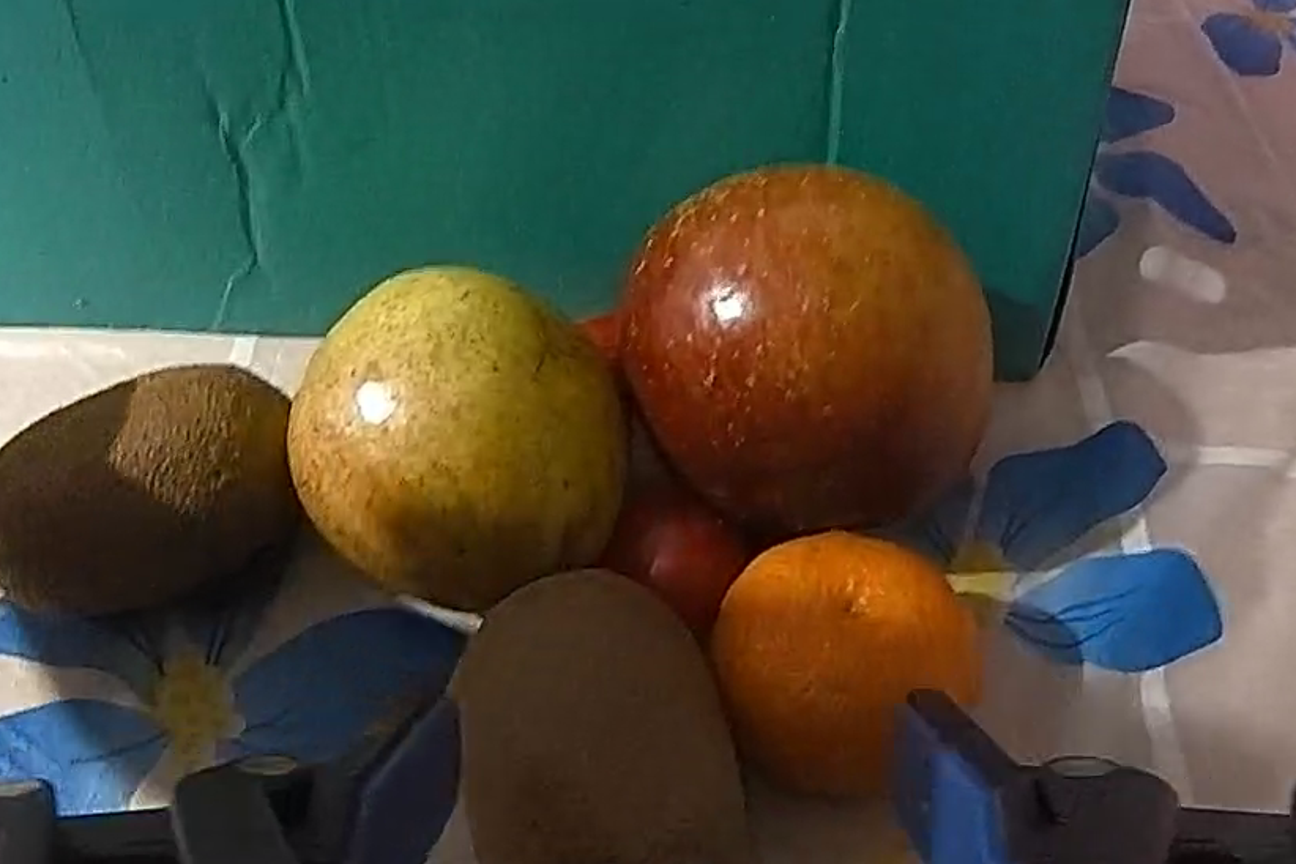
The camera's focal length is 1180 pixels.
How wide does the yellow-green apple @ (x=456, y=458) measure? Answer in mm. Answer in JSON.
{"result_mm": 62}
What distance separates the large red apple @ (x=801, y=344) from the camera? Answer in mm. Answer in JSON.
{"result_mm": 185}
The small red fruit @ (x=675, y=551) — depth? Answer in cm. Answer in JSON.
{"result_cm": 20.5}
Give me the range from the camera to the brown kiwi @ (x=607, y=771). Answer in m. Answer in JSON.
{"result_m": 0.162}
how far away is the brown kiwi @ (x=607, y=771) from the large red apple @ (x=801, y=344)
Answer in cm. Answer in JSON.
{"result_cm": 7.2}
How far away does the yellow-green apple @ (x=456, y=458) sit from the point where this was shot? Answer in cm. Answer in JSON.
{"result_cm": 18.7}
